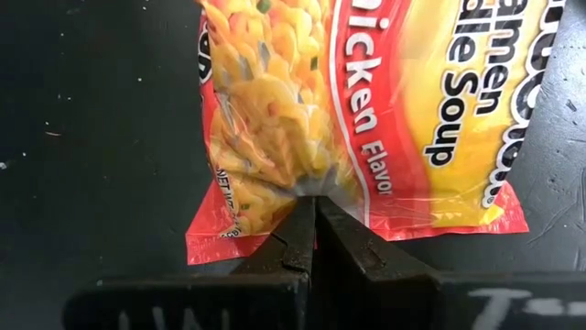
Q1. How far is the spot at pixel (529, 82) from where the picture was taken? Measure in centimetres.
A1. ~8.7 cm

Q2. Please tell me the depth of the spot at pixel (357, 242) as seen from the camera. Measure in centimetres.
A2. ~7.1 cm

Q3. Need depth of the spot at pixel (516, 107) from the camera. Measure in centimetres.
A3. ~9.0 cm

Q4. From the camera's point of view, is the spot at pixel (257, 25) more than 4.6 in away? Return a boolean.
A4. False

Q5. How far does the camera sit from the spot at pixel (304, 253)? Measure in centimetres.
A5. ~6.7 cm

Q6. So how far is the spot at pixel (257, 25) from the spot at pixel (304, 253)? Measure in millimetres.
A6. ~64 mm

